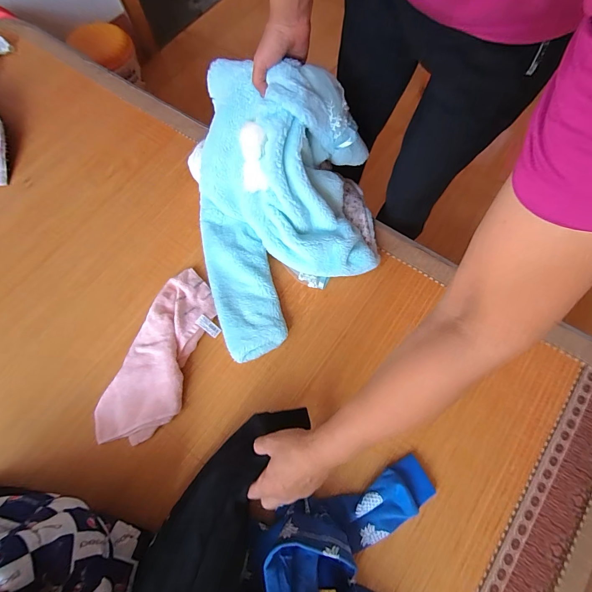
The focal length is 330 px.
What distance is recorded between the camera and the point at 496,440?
56.7 cm

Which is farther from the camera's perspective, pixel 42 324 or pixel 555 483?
pixel 42 324

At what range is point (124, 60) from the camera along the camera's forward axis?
115.4 centimetres

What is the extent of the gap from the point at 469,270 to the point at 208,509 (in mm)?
416

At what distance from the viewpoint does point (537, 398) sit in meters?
0.585

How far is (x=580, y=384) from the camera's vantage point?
0.588 m

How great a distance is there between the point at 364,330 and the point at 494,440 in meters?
0.284

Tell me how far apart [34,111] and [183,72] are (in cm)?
95.3

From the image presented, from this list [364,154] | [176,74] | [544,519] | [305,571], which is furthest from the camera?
[176,74]

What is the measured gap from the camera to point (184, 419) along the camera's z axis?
0.604m

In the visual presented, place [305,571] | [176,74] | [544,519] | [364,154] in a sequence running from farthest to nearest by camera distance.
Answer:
[176,74], [364,154], [544,519], [305,571]

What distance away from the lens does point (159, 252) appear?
72.9 centimetres

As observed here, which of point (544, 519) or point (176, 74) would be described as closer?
point (544, 519)

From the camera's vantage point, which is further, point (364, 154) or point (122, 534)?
point (364, 154)

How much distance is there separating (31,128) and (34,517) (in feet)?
2.932

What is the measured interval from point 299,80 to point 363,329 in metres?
0.441

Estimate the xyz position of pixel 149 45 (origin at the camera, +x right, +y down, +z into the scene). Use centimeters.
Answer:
(-66.9, -114.0, 151.5)

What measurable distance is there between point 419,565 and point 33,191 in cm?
109.0

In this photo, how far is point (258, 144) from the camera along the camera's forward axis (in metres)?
0.595

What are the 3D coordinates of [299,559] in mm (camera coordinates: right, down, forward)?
(6, 375, 473)

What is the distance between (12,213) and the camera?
76.9cm

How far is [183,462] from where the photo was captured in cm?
57.2

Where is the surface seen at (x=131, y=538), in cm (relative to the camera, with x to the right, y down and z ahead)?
(-24.1, 35.5, 48.7)
